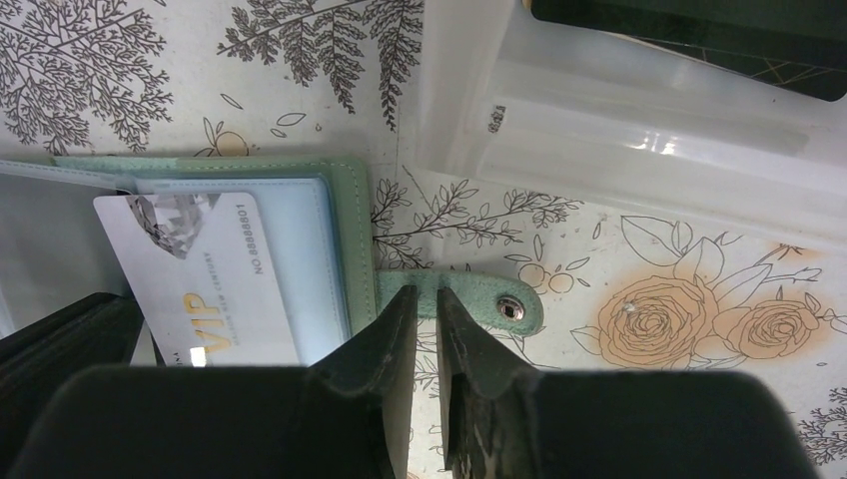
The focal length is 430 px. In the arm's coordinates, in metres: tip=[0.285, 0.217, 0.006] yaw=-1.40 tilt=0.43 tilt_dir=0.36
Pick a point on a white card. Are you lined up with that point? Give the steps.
White card: pixel (189, 243)
Where the gripper would land: (425, 293)
Gap right in the image ≈ -0.076 m
Gap up in the image ≈ 0.021 m
Image right, in the arm's axes = (cos(yaw), sin(yaw)) = (cos(-1.40), sin(-1.40)) = (0.170, -0.985)
Image up, in the arm's axes = (-sin(yaw), cos(yaw)) = (0.985, 0.170)
Move = gap right × image right + gap up × image up = -0.076 × (0.170, -0.985) + 0.021 × (0.985, 0.170) = (0.008, 0.078) m
Target = tip + move = (0.285, 0.217) + (0.008, 0.078) = (0.293, 0.295) m
Length of the move = √(0.008² + 0.078²) = 0.078 m
Lined up (within 0.02 m)? 0.078 ≥ 0.02, so no
